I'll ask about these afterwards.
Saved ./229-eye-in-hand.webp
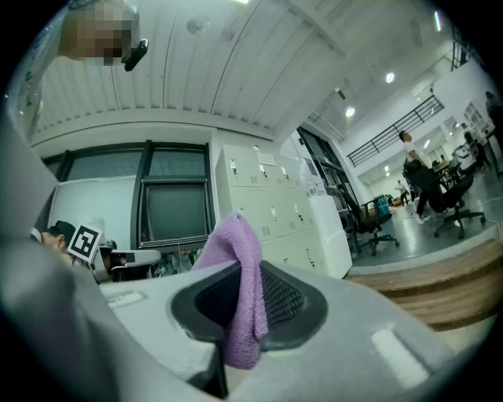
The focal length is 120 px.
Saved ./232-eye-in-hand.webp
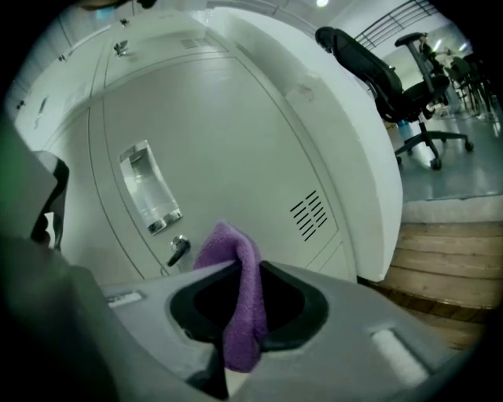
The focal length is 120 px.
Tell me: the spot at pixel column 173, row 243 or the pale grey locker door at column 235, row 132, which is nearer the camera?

the spot at pixel column 173, row 243

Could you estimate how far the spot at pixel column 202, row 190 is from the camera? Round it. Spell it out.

thirteen centimetres

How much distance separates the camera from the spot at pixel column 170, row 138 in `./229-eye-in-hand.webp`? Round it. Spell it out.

one hundred fifty-eight centimetres

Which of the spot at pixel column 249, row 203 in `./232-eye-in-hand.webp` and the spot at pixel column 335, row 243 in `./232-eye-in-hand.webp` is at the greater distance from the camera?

the spot at pixel column 335, row 243 in `./232-eye-in-hand.webp`

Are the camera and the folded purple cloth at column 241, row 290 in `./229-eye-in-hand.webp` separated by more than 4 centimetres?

yes

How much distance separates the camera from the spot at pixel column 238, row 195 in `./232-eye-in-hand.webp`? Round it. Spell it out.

fourteen centimetres

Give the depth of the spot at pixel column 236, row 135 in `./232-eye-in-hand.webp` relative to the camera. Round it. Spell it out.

fifteen centimetres

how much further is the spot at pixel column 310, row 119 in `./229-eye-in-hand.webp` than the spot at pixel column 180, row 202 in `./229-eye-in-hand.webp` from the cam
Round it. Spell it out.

three hundred twenty centimetres

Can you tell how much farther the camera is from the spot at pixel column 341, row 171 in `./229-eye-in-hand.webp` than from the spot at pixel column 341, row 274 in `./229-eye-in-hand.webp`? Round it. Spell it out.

three hundred seventy-six centimetres

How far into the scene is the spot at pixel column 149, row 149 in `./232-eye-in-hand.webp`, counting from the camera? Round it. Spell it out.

eleven centimetres

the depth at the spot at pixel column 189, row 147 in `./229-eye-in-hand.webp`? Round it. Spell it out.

one hundred eighty-one centimetres

